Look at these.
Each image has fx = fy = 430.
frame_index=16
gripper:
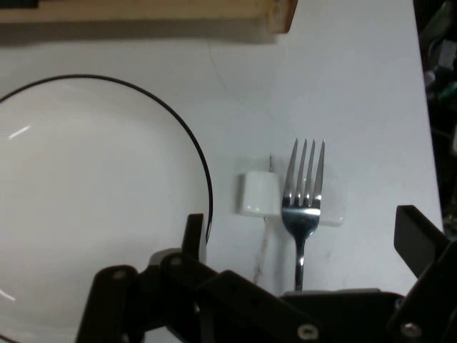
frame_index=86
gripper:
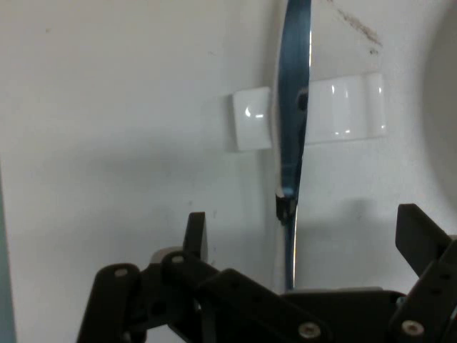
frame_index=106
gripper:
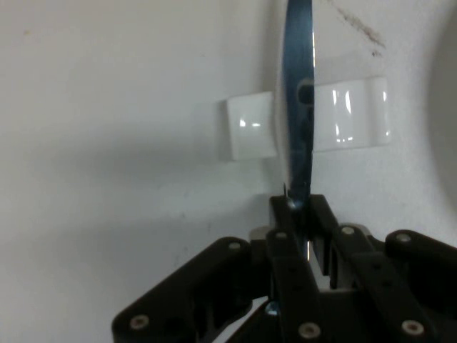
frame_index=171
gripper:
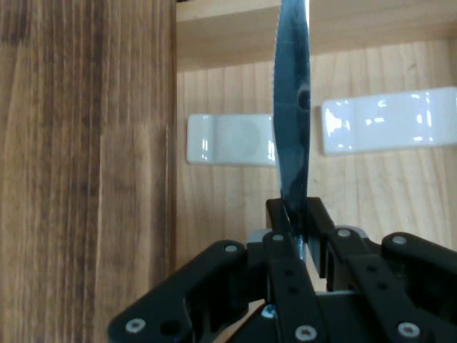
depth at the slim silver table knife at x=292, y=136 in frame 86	21.5 cm
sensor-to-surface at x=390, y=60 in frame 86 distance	22.2 cm
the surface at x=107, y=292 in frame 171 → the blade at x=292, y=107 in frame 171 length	17.7 cm
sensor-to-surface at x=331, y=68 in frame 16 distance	35.6 cm
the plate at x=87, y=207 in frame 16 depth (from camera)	31.8 cm
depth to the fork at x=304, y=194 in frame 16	31.5 cm
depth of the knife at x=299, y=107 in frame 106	17.3 cm
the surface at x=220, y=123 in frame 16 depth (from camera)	34.1 cm
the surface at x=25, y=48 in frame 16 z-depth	34.6 cm
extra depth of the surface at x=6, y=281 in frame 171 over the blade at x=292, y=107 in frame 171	12.0 cm
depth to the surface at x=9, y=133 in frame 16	31.1 cm
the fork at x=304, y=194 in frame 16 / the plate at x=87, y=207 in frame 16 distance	15.9 cm
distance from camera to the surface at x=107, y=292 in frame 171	27.4 cm
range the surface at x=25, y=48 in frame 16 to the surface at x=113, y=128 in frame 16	10.2 cm
